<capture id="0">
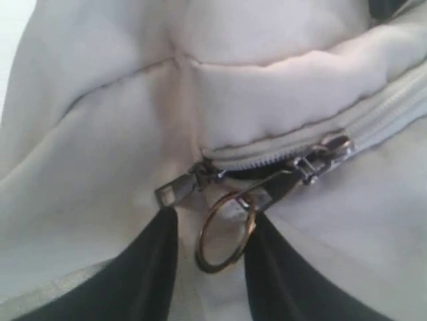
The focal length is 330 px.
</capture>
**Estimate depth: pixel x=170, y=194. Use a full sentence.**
The distance between the lens and pixel x=170, y=194 is 5.2 in.

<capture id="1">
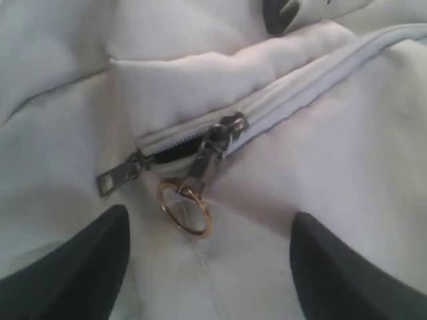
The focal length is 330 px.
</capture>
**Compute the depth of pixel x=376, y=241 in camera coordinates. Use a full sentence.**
The camera is separated from pixel x=376, y=241 by 4.9 in.

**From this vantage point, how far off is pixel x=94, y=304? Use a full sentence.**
The estimated depth of pixel x=94, y=304 from the camera is 3.5 in.

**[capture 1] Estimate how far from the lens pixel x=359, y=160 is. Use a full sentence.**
The estimated depth of pixel x=359, y=160 from the camera is 5.2 in.

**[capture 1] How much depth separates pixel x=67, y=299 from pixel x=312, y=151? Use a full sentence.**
Along the optical axis, pixel x=312, y=151 lies beyond pixel x=67, y=299 by 2.3 in.

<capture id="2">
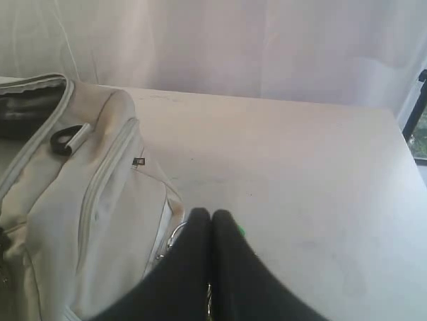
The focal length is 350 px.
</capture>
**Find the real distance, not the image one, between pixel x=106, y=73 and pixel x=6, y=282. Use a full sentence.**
Going straight from pixel x=106, y=73 to pixel x=6, y=282 covers 24.7 in.

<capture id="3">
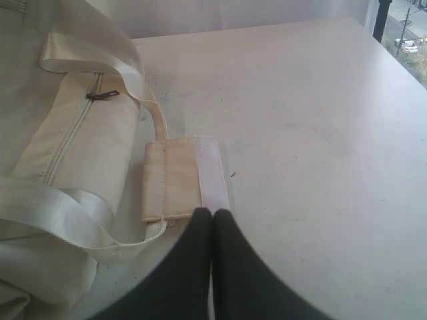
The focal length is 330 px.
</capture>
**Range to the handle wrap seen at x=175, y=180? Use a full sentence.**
Relative to the camera, the handle wrap seen at x=175, y=180 sits at a depth of 12.7 in.

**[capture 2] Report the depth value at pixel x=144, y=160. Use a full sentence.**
Looking through the camera, pixel x=144, y=160 is about 19.8 in away.

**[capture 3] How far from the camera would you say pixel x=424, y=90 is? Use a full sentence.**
Pixel x=424, y=90 is at a depth of 16.7 in.

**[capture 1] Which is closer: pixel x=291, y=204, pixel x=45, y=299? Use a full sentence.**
Of pixel x=291, y=204 and pixel x=45, y=299, the camera is closer to pixel x=45, y=299.

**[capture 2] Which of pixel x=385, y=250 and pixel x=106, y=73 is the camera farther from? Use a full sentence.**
As for pixel x=385, y=250 and pixel x=106, y=73, the farther away is pixel x=106, y=73.

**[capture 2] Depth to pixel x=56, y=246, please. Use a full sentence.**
The depth of pixel x=56, y=246 is 10.5 in.

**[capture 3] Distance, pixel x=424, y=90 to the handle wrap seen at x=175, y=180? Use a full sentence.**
The estimated distance from the handle wrap seen at x=175, y=180 to pixel x=424, y=90 is 13.4 in.

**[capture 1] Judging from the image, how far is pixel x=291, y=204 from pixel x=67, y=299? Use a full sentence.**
The actual distance between pixel x=291, y=204 and pixel x=67, y=299 is close to 3.1 in.

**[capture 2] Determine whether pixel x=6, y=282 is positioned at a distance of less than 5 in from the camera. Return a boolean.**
false

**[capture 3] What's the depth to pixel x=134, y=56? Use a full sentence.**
Pixel x=134, y=56 is at a depth of 15.0 in.

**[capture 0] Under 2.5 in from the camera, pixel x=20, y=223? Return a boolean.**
false

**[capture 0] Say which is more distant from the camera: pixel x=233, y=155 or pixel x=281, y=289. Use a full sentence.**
For pixel x=233, y=155 versus pixel x=281, y=289, the deeper object is pixel x=233, y=155.

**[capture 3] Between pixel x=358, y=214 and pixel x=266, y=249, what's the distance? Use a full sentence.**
The Euclidean distance from pixel x=358, y=214 to pixel x=266, y=249 measures 3.4 in.

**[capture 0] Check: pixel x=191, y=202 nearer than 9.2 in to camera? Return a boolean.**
true

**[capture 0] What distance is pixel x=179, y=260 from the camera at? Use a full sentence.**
Pixel x=179, y=260 is at a depth of 5.1 in.

